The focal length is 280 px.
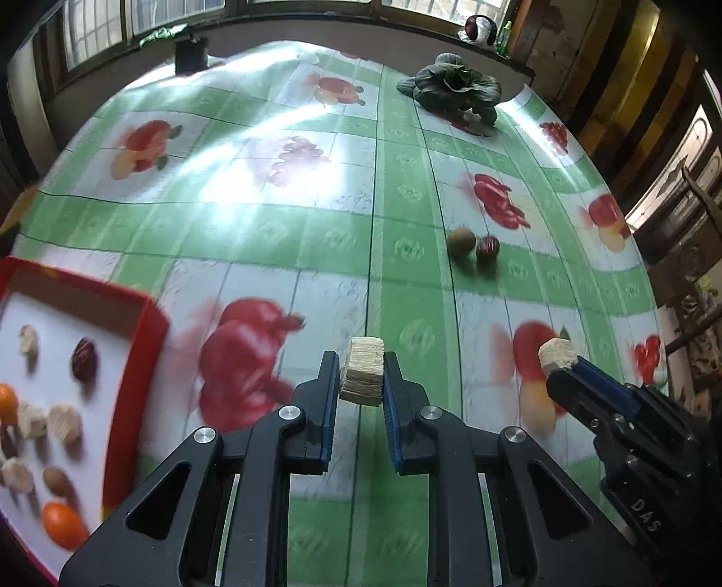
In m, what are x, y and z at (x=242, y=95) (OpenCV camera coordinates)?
(-0.154, -0.266, 0.275)

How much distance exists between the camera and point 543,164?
0.344 metres

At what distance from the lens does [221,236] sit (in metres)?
0.189

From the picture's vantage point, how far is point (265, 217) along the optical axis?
0.665 feet

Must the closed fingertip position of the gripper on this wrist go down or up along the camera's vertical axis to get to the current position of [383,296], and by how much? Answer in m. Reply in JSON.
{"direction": "up", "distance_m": 0.034}

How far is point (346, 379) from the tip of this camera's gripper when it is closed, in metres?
0.022

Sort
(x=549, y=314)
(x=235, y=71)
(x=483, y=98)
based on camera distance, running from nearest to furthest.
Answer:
(x=549, y=314) < (x=235, y=71) < (x=483, y=98)

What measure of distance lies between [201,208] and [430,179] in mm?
219

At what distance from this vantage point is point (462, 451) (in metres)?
0.062

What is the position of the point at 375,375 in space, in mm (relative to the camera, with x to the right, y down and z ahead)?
(7, 31, 105)

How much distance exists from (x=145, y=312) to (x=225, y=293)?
0.184 ft

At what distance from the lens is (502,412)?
0.152 meters

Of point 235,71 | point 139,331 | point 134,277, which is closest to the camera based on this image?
point 139,331

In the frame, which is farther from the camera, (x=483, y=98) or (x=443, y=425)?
(x=483, y=98)

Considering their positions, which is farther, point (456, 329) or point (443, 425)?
point (456, 329)

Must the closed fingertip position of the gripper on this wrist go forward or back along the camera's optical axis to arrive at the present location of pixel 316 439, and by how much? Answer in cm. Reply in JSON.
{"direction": "back", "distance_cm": 5.6}

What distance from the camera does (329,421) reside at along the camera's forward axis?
0.260 feet

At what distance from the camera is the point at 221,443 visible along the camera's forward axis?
0.065 m

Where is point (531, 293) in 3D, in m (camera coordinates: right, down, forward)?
(0.150, -0.002, 0.207)

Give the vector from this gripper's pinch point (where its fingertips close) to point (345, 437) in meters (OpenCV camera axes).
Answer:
(-0.006, 0.041, 0.005)

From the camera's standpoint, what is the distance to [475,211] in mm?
246

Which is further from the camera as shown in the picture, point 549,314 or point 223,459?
point 549,314

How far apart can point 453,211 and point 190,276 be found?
227mm

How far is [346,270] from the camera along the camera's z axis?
0.188 m

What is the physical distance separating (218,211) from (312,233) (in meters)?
0.084

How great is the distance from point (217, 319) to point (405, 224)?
15.9 cm

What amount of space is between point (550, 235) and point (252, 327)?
30.9 cm
